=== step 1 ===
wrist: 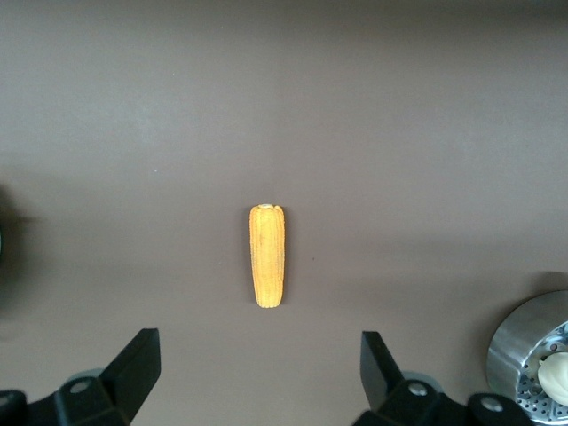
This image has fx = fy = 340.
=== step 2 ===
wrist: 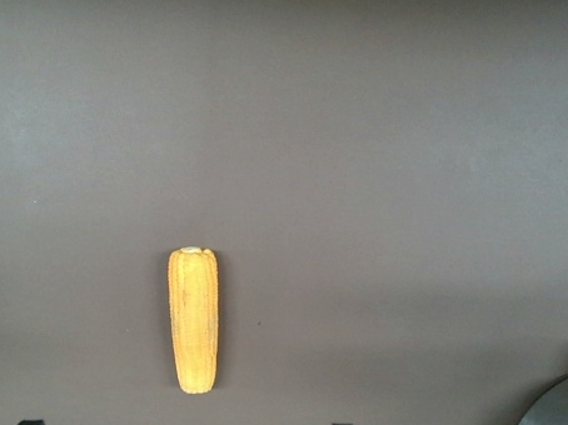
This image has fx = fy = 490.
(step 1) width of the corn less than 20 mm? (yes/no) no
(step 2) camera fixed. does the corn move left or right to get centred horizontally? right
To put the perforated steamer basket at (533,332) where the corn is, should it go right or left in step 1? left
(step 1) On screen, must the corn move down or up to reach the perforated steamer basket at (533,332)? down
